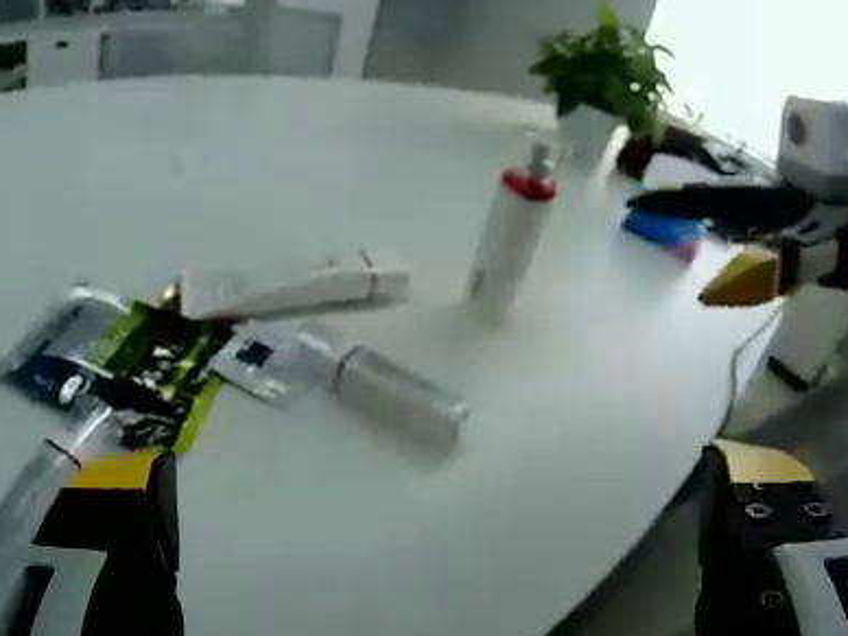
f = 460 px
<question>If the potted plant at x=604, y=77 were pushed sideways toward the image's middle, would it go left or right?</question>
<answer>left</answer>
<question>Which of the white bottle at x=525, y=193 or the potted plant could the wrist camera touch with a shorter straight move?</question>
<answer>the white bottle</answer>
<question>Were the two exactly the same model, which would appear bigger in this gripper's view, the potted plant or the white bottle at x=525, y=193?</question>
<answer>the white bottle</answer>
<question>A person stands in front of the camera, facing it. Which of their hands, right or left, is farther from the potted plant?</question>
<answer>right</answer>
